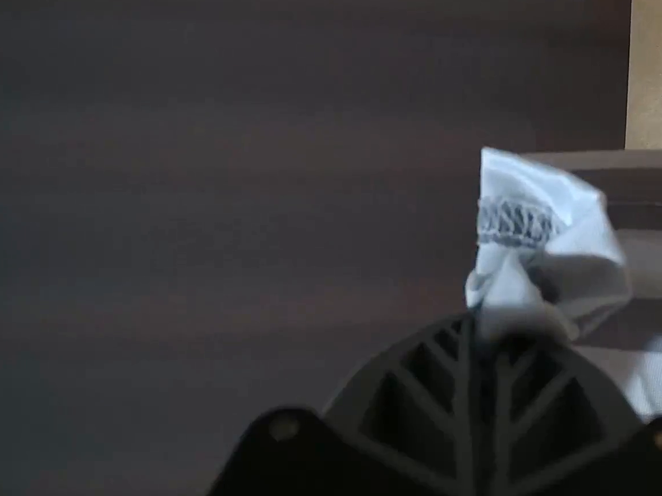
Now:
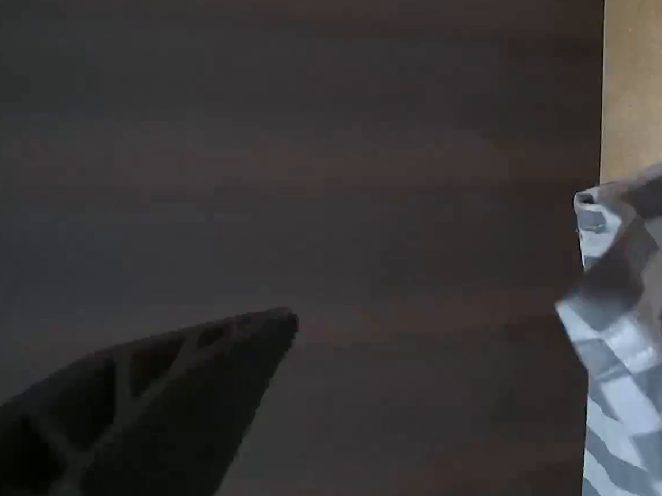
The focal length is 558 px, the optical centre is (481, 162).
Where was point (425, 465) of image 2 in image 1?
hidden
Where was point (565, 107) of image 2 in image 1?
[598, 99]
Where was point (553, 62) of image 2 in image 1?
[588, 55]
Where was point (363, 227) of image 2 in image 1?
[401, 213]
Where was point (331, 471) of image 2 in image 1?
hidden
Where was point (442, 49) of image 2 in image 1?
[479, 43]
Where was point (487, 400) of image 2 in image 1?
hidden
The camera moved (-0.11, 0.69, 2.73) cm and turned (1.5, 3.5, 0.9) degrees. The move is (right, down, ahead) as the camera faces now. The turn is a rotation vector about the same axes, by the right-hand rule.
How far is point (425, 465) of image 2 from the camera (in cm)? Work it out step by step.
Match in image 1: hidden, so can't triangulate
Depth by eye ~ 83.2 cm
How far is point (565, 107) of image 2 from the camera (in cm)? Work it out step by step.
Match in image 1: (598, 99)
Lens distortion: small
Without the rotation = (598, 99) rotated by (-1.5, -3.5, -0.9) degrees = (562, 113)
Shift in y = 113 - 107 = 6 px, too small to triangulate
Depth by eye ~ 88.8 cm
